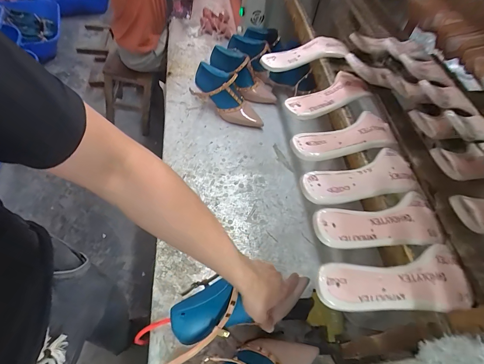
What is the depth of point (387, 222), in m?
0.35
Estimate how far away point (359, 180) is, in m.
0.39
